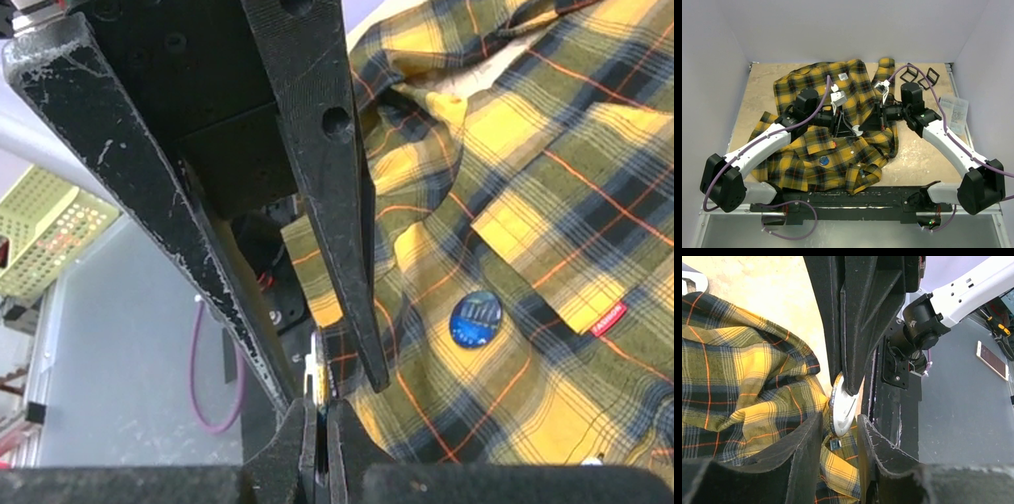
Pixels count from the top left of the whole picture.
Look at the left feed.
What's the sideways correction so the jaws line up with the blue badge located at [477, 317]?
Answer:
4.3 inches to the right, approximately.
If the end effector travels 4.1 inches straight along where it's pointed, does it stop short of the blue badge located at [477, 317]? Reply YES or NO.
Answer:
YES
